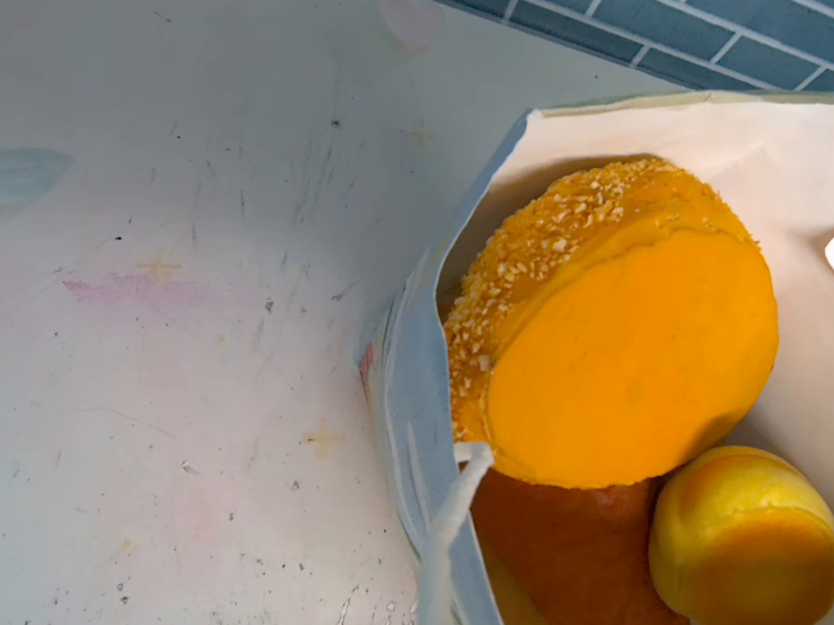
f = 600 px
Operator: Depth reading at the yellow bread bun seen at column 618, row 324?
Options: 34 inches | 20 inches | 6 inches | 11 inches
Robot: 6 inches
